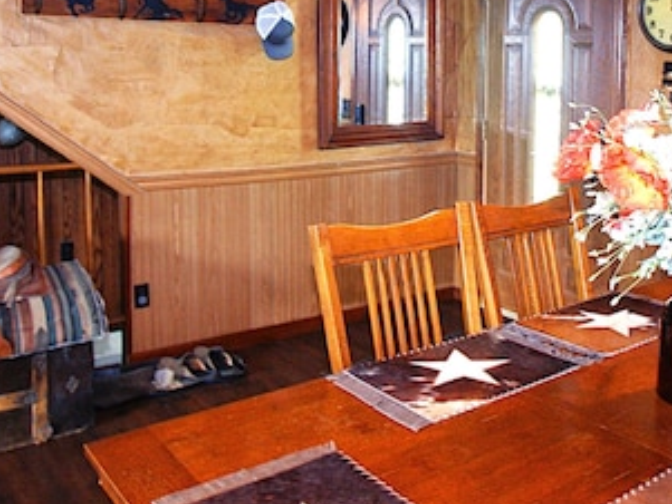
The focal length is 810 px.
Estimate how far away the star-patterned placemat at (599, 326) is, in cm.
203.1
